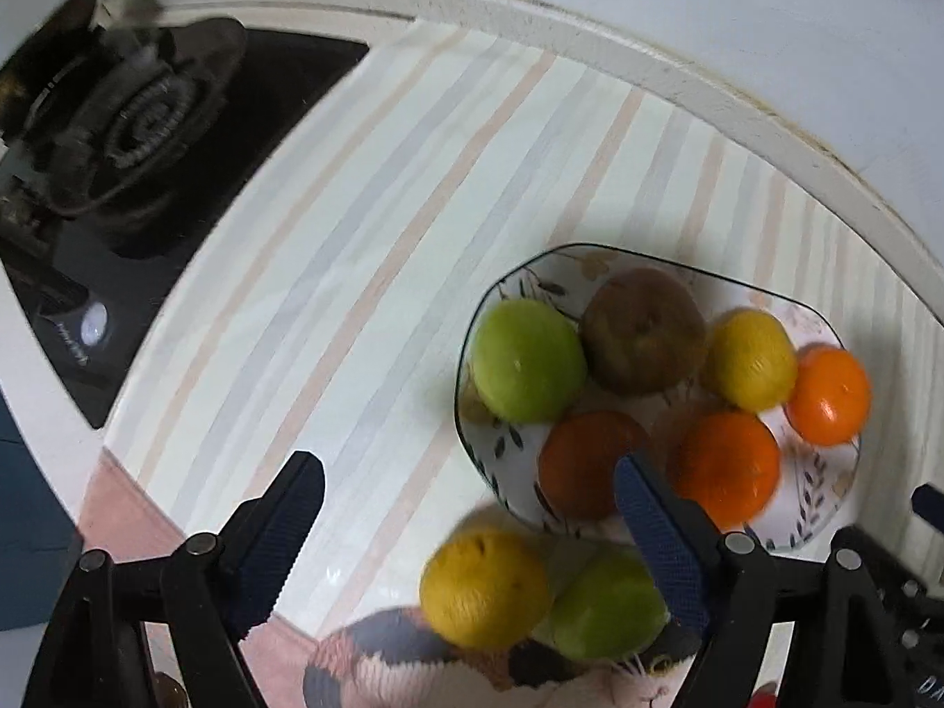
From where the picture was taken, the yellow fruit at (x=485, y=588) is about 16 centimeters away.
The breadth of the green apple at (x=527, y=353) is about 5 centimeters.
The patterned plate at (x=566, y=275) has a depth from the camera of 23 centimeters.
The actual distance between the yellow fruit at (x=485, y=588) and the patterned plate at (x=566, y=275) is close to 17 centimeters.
